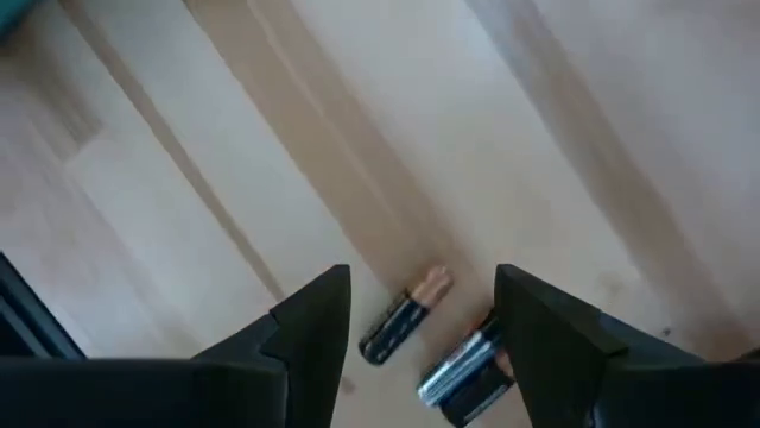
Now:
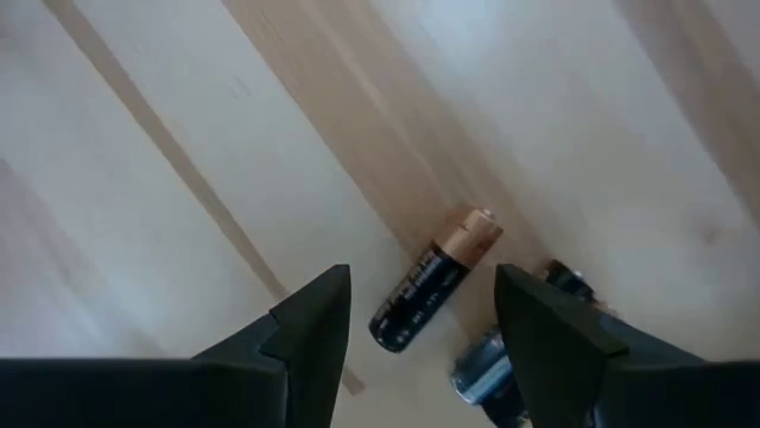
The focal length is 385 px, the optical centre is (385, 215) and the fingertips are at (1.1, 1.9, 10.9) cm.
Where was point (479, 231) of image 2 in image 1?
[437, 282]
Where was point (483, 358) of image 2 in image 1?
[439, 373]
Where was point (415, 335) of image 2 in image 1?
[390, 355]
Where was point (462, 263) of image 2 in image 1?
[425, 305]
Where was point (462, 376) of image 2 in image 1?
[425, 384]
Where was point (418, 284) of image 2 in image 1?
[394, 318]
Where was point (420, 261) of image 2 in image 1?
[396, 301]
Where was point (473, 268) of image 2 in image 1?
[433, 308]
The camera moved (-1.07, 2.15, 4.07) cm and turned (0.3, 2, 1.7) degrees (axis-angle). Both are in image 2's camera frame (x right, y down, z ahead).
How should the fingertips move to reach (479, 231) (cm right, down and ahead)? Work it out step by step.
Same point in image 1: (437, 282)
Lens distortion: small
Corrected for the turn = (437, 282) rotated by (-0.3, -2, -1.7) degrees = (425, 282)
Shift in x = 425 - 479 = -54 px
Pixels from centre = 425 - 385 = 40 px
Depth = (focal length * move right - pixels from centre * move ahead) / shift = (385 * (-1.07) - 40 * 4.07) / (-54) = (-411.95 - 162.8) / (-54) = -574.75 / (-54) = 10.6 cm
Right of the camera = (x - centre x) * depth / focal length = (479 - 385) * 10.6 / 385 = 2.6 cm
Down from the camera = (y - centre y) * depth / focal length = (231 - 215) * 10.6 / 385 = 0.4 cm
Offset = (right, down, depth) - fingertips = (2.6, 0.4, 10.6) - (1.1, 1.9, 10.9) = (1.5, -1.5, -0.3) cm
Is that point where the fingertips would close? maybe
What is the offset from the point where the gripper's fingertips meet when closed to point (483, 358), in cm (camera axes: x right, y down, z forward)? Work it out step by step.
Same point in image 1: (439, 373)
Lens distortion: small
Corrected for the turn = (439, 373) rotated by (-0.3, -2, -1.7) degrees = (430, 373)
Shift in x = 430 - 483 = -53 px
Pixels from centre = 430 - 385 = 45 px
Depth = (focal length * move right - pixels from centre * move ahead) / shift = (385 * (-1.07) - 45 * 4.07) / (-53) = (-411.95 - 183.15) / (-53) = -595.1 / (-53) = 11.2 cm
Right of the camera = (x - centre x) * depth / focal length = (483 - 385) * 11.2 / 385 = 2.9 cm
Down from the camera = (y - centre y) * depth / focal length = (358 - 215) * 11.2 / 385 = 4.2 cm
Offset = (right, down, depth) - fingertips = (2.9, 4.2, 11.2) - (1.1, 1.9, 10.9) = (1.8, 2.3, 0.3) cm
Is that point where the fingertips would close? no
